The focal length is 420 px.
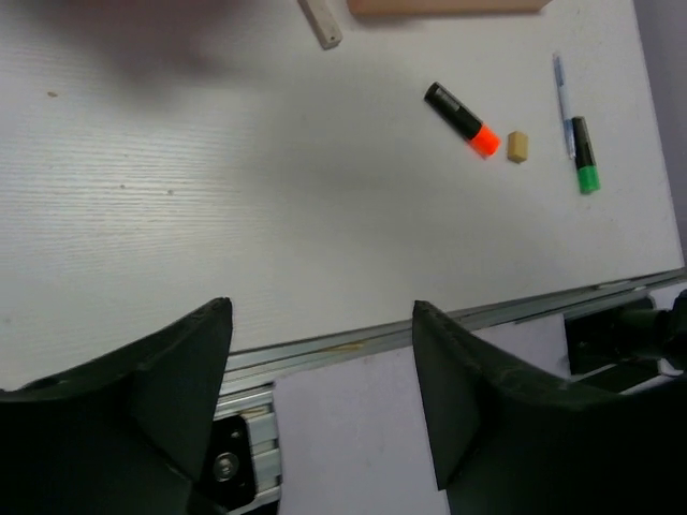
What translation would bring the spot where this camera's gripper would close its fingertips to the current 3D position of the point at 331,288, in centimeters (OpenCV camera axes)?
(0.1, 0.8, 23.9)

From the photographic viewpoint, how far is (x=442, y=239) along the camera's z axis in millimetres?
455

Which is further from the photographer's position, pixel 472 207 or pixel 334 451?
pixel 472 207

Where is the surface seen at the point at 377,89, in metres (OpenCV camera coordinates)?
(0.044, -0.180, 0.439)

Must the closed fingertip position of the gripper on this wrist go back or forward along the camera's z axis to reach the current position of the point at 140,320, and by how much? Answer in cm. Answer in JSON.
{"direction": "forward", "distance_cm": 16.5}

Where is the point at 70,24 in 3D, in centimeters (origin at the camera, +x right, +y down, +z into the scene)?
(-20.0, -17.9, 31.5)

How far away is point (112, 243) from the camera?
31.2 centimetres

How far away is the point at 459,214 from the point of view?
18.55 inches

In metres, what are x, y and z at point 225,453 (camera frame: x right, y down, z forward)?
(-0.085, 0.150, 0.327)

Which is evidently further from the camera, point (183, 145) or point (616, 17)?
point (616, 17)

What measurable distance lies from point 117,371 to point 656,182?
826 millimetres

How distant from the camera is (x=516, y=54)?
55.0 centimetres

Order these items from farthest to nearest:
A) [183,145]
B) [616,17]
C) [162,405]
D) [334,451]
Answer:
1. [616,17]
2. [334,451]
3. [183,145]
4. [162,405]

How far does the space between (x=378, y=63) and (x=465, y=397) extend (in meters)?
0.430

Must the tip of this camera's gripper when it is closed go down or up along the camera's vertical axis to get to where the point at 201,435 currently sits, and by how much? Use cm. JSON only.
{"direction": "down", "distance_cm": 3.1}

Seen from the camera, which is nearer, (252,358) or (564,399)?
(564,399)

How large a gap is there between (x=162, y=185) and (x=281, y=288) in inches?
5.04

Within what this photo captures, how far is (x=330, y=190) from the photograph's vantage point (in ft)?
1.311

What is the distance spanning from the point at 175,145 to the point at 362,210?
17.8 centimetres

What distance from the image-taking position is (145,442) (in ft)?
0.272

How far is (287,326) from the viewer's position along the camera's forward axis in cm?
36.6

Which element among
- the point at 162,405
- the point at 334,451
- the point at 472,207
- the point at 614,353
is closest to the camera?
the point at 162,405

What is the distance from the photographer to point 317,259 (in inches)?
15.18

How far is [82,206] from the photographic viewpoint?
0.305 meters

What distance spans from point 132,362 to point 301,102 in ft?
1.157

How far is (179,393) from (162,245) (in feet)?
0.825

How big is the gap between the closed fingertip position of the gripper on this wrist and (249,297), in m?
0.215
